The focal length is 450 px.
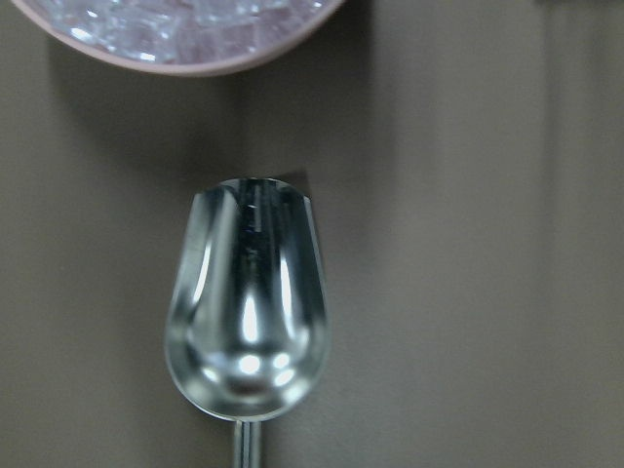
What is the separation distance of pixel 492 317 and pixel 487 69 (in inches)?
6.63

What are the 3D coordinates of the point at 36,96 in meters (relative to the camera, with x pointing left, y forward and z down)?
(0.178, 0.290, -0.088)

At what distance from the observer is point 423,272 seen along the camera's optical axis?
310 millimetres

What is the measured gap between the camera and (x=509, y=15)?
298 mm

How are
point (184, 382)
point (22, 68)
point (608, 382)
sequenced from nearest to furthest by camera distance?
point (184, 382)
point (22, 68)
point (608, 382)

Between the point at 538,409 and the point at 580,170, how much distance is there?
0.17 m

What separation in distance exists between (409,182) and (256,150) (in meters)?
0.10

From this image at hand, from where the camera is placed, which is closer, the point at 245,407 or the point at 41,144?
the point at 245,407

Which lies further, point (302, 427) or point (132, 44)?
point (302, 427)

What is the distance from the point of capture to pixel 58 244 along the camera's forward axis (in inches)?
11.73

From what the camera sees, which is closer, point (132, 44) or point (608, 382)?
point (132, 44)

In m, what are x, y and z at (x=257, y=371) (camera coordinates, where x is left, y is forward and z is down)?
(0.034, 0.275, 0.085)

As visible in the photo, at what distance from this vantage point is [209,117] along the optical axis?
295mm

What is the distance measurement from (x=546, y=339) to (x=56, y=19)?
348 mm

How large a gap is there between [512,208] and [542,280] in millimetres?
55

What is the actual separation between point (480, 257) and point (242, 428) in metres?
0.19

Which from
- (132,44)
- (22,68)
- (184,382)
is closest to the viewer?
(132,44)

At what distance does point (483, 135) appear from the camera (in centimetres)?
30.3

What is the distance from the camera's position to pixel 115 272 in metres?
0.30

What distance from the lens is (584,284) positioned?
0.32 meters

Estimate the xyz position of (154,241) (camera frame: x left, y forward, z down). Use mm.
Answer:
(106, 300, 6)

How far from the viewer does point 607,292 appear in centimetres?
31.6

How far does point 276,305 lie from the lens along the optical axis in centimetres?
28.3
